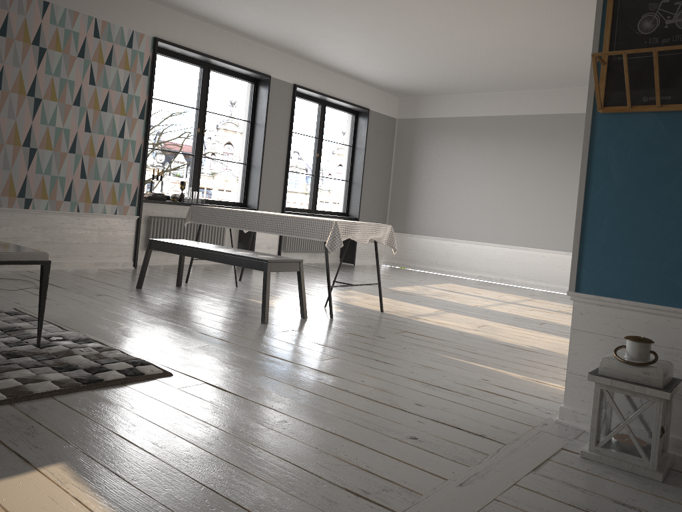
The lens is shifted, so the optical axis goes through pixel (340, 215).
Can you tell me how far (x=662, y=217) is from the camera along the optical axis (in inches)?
97.0

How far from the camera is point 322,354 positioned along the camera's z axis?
11.5 feet

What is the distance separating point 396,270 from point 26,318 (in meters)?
6.68

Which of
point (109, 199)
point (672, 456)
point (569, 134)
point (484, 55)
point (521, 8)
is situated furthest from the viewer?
point (569, 134)

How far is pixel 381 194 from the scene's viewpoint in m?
10.4

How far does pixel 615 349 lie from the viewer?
2308 millimetres

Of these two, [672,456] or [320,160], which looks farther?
[320,160]

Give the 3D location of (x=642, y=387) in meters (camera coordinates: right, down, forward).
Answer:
(1.10, 0.63, 2.16)

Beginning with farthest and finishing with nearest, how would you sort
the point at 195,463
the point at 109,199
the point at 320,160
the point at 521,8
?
the point at 320,160
the point at 109,199
the point at 521,8
the point at 195,463

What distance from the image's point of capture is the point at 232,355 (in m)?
3.30

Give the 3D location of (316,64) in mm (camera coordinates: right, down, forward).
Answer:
(-369, -2235, 8710)

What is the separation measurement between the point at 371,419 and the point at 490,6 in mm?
4586

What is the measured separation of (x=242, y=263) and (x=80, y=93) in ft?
9.74

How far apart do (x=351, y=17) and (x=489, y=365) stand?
428 centimetres

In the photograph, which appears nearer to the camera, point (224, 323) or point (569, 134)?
point (224, 323)

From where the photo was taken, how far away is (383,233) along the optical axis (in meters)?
5.20

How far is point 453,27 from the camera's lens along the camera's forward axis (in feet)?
21.3

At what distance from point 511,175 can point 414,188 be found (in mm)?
1753

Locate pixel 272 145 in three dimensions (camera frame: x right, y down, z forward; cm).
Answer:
(-96, -98, 821)

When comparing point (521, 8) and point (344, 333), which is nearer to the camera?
point (344, 333)

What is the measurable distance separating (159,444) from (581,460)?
5.13 ft

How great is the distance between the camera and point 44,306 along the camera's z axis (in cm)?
300

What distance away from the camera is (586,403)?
2605 millimetres
